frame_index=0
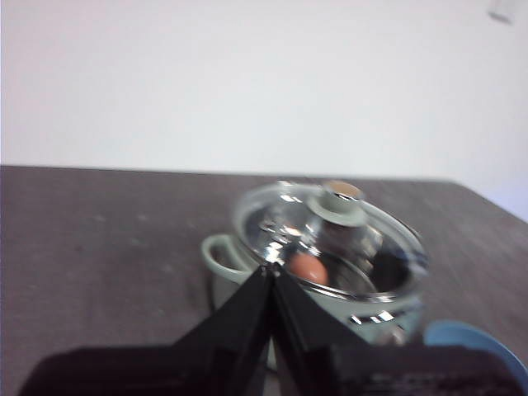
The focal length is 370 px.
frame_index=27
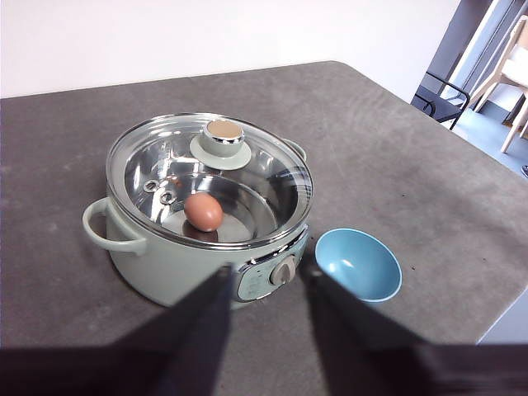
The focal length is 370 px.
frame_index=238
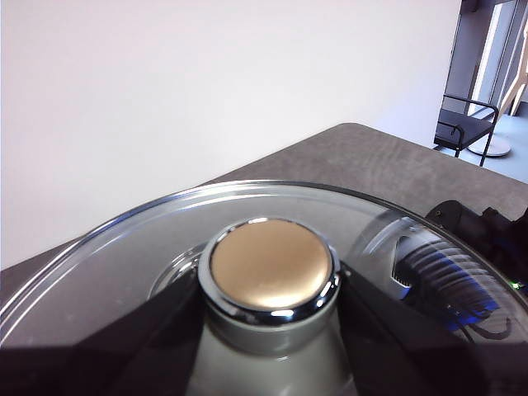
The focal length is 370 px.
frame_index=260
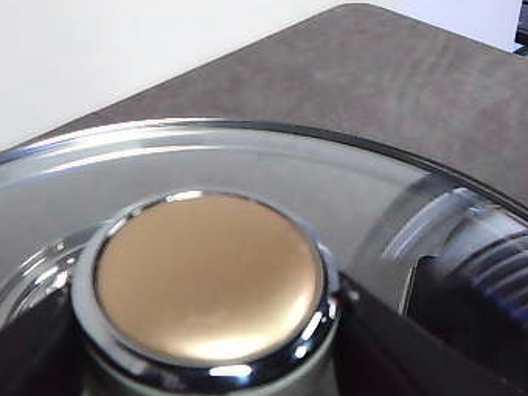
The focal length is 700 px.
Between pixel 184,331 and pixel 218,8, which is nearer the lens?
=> pixel 184,331
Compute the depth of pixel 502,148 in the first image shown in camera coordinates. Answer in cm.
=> 123
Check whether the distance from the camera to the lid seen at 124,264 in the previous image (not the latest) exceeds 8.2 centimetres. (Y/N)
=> Y.
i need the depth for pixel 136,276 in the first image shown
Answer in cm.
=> 51
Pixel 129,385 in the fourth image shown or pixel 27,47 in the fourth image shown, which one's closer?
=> pixel 129,385 in the fourth image shown
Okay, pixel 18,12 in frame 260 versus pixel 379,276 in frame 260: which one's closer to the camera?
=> pixel 379,276 in frame 260
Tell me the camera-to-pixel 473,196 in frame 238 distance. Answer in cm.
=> 87
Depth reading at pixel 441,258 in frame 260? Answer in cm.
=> 18
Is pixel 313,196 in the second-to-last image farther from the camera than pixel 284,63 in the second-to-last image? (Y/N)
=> N.
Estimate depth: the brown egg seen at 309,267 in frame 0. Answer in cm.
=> 46
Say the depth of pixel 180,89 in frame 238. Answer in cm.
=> 82
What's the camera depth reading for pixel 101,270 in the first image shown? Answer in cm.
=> 50
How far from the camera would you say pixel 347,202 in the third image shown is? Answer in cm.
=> 20
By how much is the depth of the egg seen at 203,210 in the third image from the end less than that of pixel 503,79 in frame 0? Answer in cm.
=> 60
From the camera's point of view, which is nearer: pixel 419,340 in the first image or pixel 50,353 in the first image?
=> pixel 50,353 in the first image
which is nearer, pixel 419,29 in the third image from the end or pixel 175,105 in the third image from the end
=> pixel 175,105 in the third image from the end
